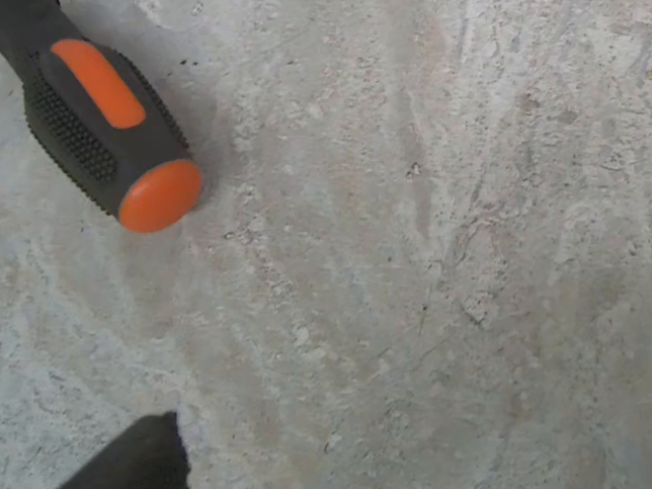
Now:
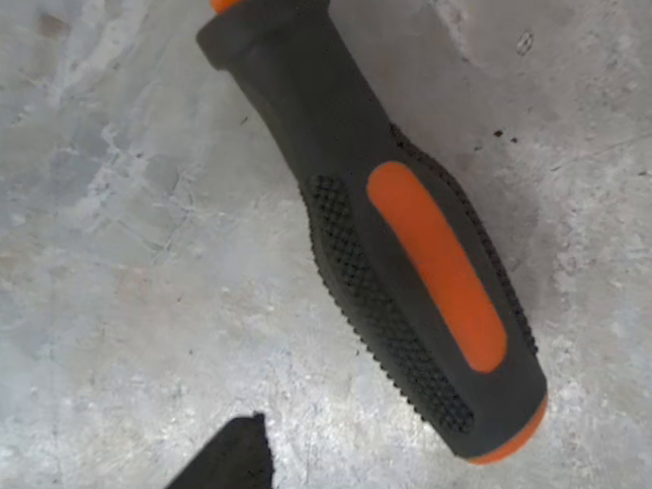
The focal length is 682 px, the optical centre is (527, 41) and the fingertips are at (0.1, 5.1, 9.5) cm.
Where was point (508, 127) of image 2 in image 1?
[190, 57]
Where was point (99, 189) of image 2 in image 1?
out of view
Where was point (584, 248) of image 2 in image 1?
[254, 118]
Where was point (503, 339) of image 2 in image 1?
[142, 113]
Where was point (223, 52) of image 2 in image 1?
out of view
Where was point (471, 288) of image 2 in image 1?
[119, 88]
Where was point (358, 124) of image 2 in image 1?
[59, 32]
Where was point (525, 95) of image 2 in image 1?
[201, 36]
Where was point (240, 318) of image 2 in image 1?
out of view
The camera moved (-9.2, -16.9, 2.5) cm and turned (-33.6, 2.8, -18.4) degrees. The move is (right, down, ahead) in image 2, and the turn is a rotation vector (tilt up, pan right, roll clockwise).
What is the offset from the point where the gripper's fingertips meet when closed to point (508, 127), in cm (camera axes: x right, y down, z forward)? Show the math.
In image 1: (190, 57)
Lens distortion: small
Without the rotation = (190, 57) rotated by (33.6, -2.8, 18.4) degrees = (150, -548)
Shift in y = -548 - 127 = -675 px
Pixels from centre = -548 - 41 = -589 px
Depth = (focal length · move down - pixels from centre · move ahead) / shift = (682 · (-16.9) - (-589) · 2.5) / (-675) = (-11525.8 - (-1472.5)) / (-675) = -10053.3 / (-675) = 14.9 cm
Right of the camera ≈ -0.4 cm
Down from the camera ≈ 1.7 cm
Offset = (right, down, depth) - fingertips = (-0.4, 1.7, 14.9) - (0.1, 5.1, 9.5) = (-0.5, -3.4, 5.4) cm
Would the fingertips close on that exact spot? no
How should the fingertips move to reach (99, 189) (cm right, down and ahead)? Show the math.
In image 1: out of view, so can't triangulate
Depth ≈ 13.8 cm
Right of the camera ≈ -8.7 cm
Down from the camera ≈ 2.8 cm
Offset = (right, down, depth) - fingertips = (-8.7, 2.8, 13.8) - (0.1, 5.1, 9.5) = (-8.8, -2.3, 4.3) cm
Would the fingertips close on that exact spot? no
